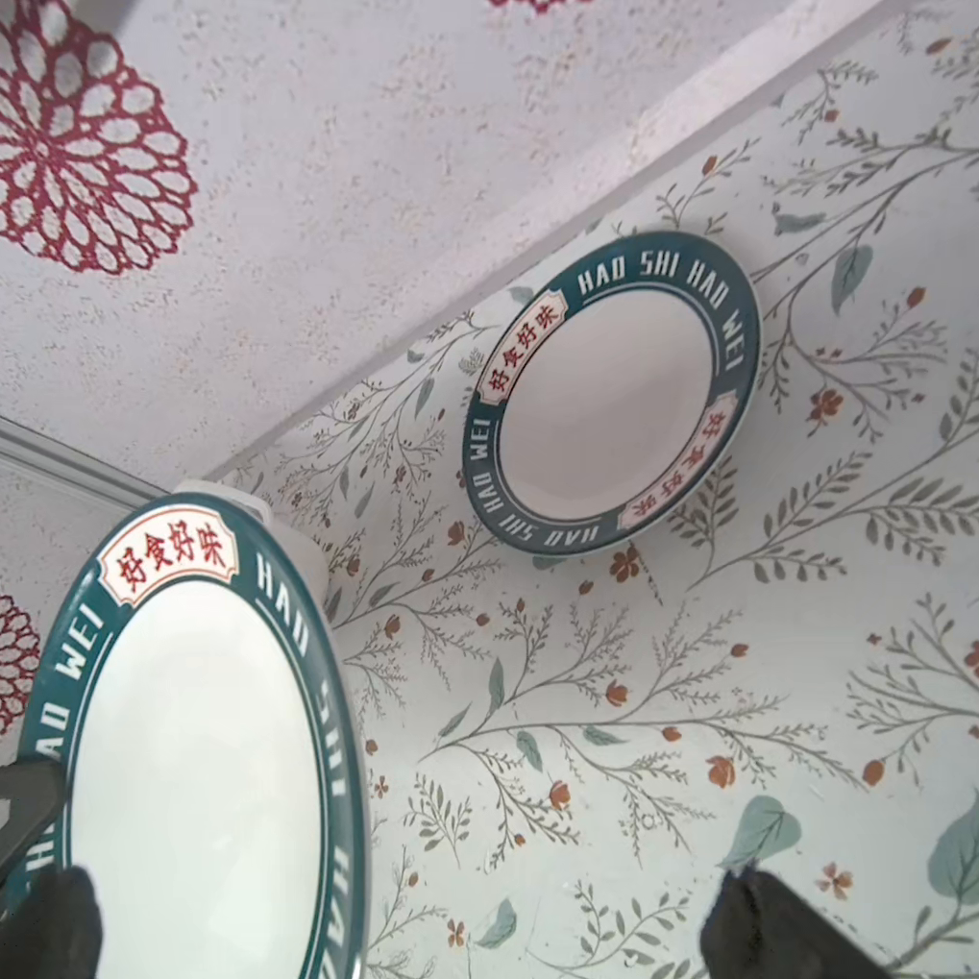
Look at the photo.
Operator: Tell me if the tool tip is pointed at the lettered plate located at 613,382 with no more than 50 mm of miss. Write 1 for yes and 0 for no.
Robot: 0
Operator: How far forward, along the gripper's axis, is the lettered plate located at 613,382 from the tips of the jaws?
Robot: 0.298 m
